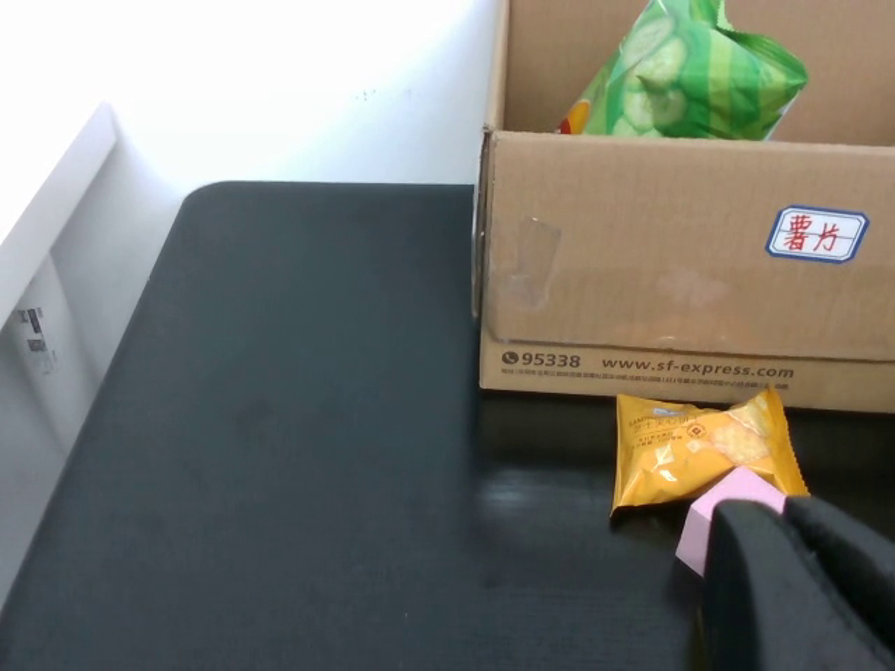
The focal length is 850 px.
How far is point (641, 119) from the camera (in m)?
0.46
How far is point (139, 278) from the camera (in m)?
0.75
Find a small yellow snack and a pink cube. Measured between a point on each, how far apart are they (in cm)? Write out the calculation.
Small yellow snack: at (698, 445), depth ≈ 40.7 cm
Pink cube: at (744, 485), depth ≈ 38.1 cm
Offset in the image plane ≈ 2.0 cm
Depth offset = 40.7 − 38.1 = 2.6 cm
Distance = √(offset in the image plane² + depth offset²) = √(2.0² + 2.6²) = 3.3 cm
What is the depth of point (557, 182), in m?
0.36
